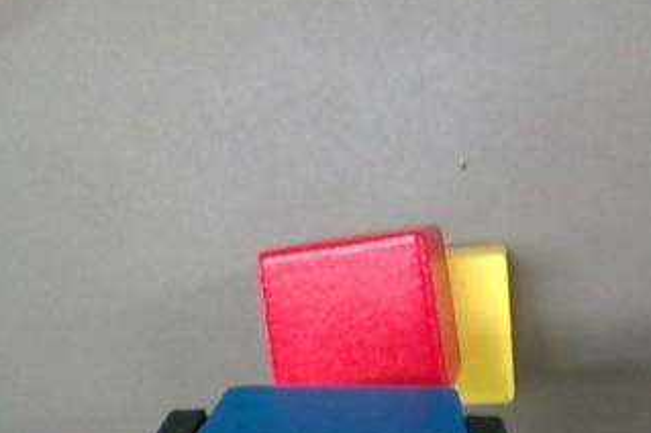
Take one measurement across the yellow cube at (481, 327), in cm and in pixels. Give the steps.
Real size ≈ 5.3 cm
Edge pixels: (476, 245), (487, 404)
Size in the image = √((487 − 476)² + (404 − 245)²) = 159 px
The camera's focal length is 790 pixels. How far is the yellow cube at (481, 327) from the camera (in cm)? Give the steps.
Distance from the camera = focal length × real size ÷ size in the image = 790 × 5.3 ÷ 159 = 26.3 cm
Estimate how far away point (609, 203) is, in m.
0.30
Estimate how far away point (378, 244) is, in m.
0.22
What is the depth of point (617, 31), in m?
0.31
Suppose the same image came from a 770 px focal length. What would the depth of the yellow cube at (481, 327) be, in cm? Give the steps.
Distance from the camera = focal length × real size ÷ size in the image = 770 × 5.3 ÷ 159 = 25.7 cm
